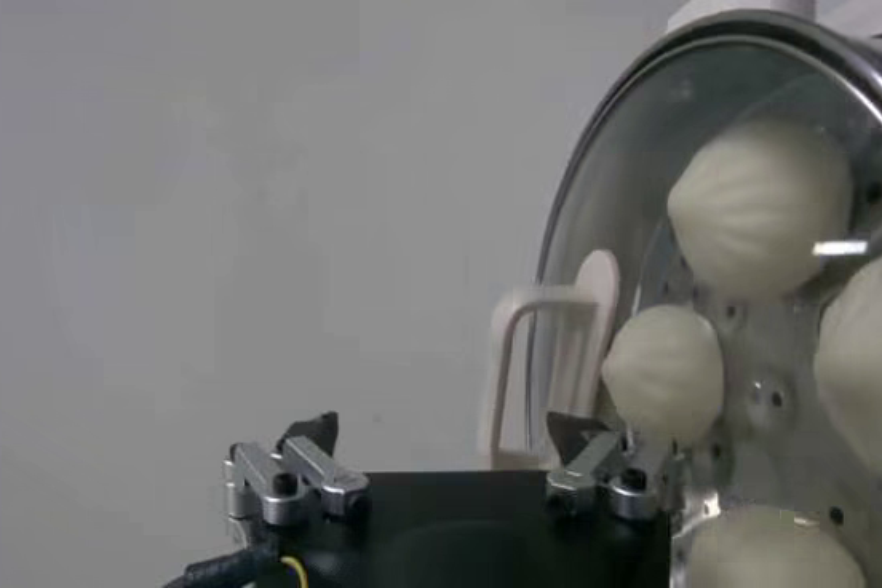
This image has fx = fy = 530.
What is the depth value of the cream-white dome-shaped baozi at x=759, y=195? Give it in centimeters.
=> About 21.6 centimeters.
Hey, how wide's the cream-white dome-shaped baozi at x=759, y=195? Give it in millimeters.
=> I'd put it at 63 millimeters.
